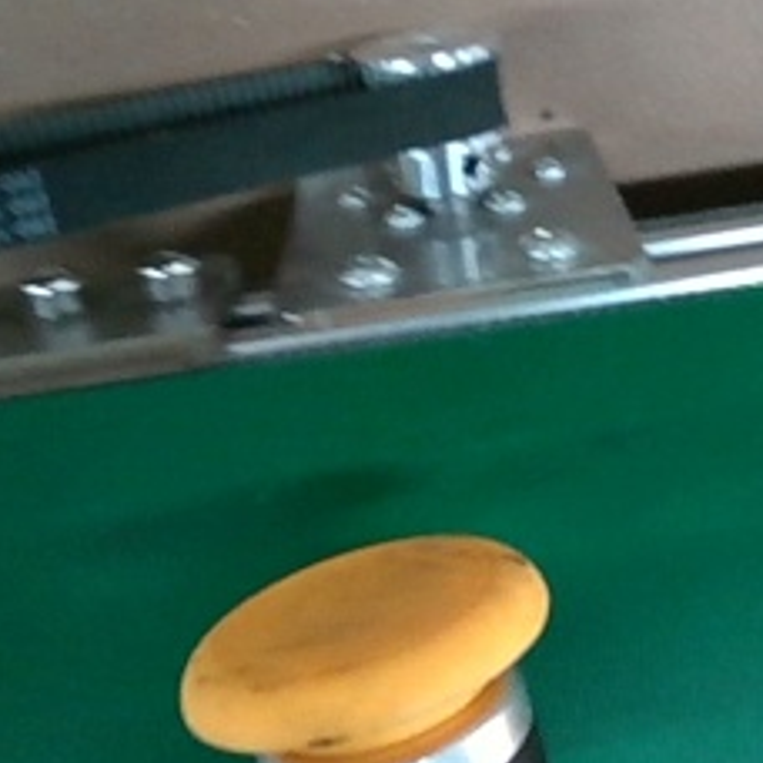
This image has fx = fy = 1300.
longest side of the orange-yellow-capped button seen at <359, 654> ... 0.04 metres
viewer distance to the orange-yellow-capped button seen at <359, 654> ... 0.13 metres
